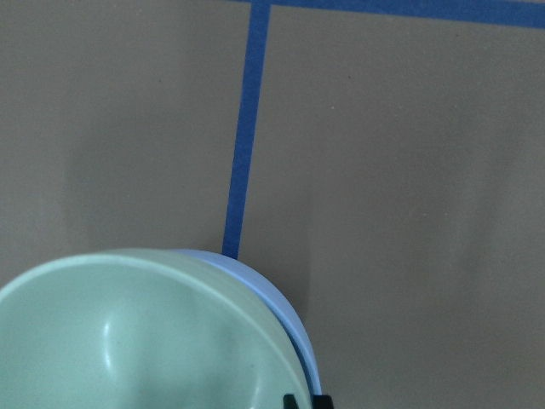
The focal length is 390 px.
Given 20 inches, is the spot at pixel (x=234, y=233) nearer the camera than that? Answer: yep
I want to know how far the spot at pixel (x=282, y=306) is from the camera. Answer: approx. 7.7 inches
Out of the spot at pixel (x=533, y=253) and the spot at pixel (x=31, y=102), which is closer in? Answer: the spot at pixel (x=533, y=253)
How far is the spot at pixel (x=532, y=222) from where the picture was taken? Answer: approx. 7.2 inches
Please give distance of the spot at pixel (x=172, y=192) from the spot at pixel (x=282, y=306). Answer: approx. 3.5 inches
